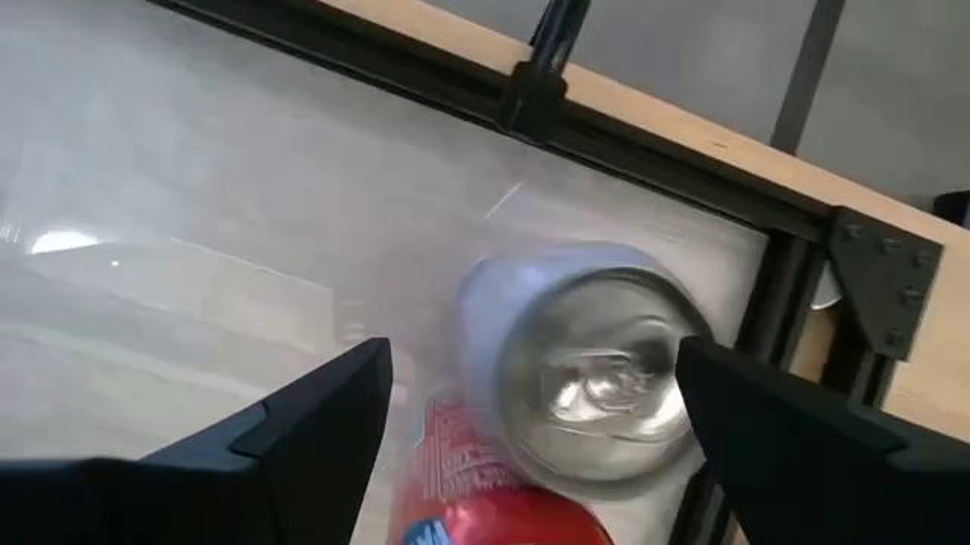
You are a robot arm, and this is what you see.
Lining my fingers up with the light blue can at pixel [584, 356] takes a sideways move of 1 cm right.
